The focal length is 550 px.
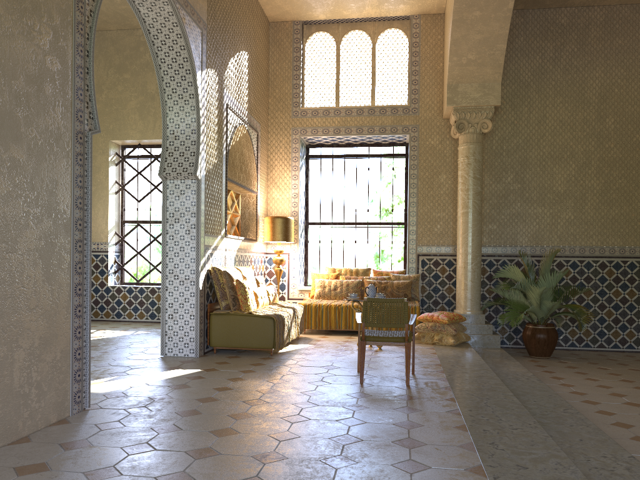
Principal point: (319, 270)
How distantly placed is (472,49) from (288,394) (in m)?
9.05

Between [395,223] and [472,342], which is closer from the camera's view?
[472,342]

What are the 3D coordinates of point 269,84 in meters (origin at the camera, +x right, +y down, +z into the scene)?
(-1.34, -4.89, 14.52)

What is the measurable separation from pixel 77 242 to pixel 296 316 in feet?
19.7

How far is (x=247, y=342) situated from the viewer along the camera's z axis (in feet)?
32.5

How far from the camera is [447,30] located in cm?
1295

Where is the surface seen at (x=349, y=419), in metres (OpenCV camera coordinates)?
(0.31, 1.60, 5.98)

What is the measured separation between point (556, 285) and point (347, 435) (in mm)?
8911

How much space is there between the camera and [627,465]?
5.20 meters

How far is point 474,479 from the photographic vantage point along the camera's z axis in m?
4.33

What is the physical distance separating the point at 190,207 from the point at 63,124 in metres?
3.94

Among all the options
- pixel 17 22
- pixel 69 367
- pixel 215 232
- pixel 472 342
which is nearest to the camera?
pixel 17 22

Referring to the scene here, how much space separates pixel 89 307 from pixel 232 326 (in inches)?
154

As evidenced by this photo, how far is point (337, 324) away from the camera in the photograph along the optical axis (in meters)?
13.0

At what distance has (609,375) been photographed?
10.4m

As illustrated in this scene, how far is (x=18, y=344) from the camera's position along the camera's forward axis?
5117mm

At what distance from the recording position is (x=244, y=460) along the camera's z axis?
4687mm

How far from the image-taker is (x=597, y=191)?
13387mm

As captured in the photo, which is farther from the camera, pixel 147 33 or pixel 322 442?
pixel 147 33

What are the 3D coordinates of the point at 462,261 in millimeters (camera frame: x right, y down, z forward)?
(3359, -220, 13017)

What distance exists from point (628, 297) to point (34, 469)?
43.3 ft

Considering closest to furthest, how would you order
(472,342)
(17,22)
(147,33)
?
(17,22)
(147,33)
(472,342)

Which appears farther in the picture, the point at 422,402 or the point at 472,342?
the point at 472,342
